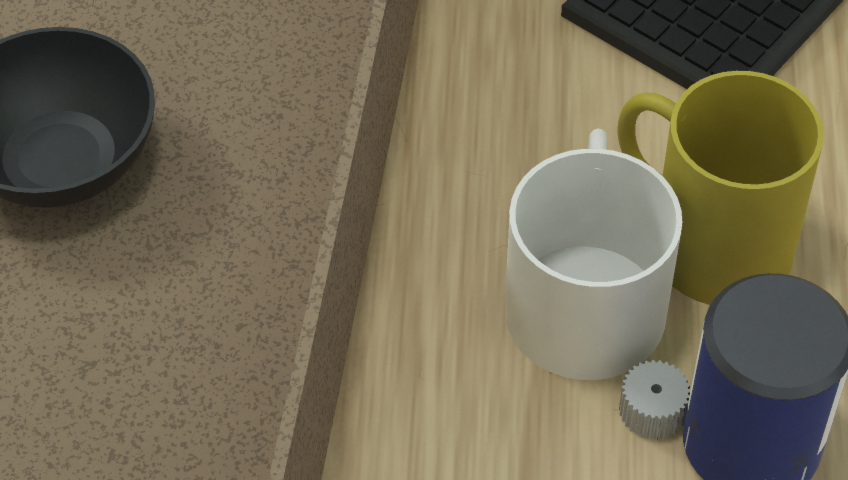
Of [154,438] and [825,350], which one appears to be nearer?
[825,350]

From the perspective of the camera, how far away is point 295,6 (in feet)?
4.082

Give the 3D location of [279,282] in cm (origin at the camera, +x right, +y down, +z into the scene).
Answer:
(-8.2, 2.4, 112.1)

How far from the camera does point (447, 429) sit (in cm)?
106.7

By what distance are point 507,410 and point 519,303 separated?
59 mm

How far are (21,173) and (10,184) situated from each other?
0.038ft

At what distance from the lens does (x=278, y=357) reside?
109.1cm

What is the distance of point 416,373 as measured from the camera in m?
1.088

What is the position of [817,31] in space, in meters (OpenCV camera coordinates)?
(0.244, -0.129, 1.234)

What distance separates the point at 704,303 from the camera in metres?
1.114

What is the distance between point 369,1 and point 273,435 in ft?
1.041

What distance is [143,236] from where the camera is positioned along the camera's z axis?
114.0cm

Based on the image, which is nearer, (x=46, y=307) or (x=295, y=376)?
(x=295, y=376)

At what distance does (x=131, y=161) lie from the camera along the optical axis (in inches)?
44.22

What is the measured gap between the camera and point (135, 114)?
1165mm

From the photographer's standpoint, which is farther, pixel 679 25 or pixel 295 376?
pixel 679 25

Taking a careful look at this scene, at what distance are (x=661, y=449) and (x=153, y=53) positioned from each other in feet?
1.327
